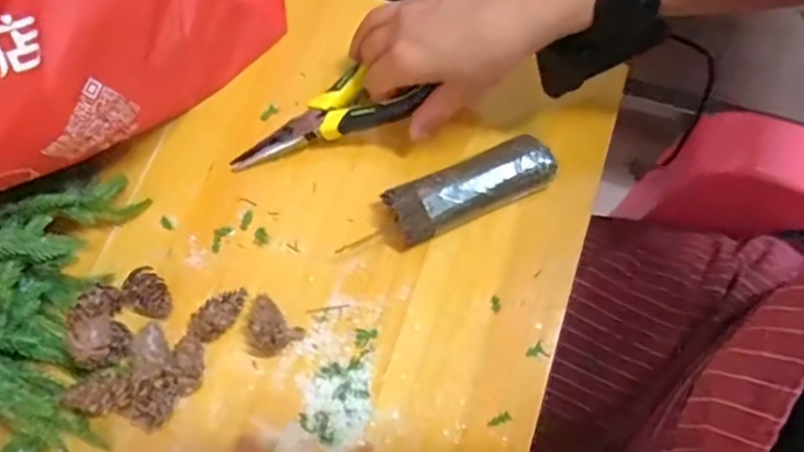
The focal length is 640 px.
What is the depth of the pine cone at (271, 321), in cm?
38.7
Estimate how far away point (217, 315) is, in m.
0.382
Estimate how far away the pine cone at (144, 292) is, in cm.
39.6
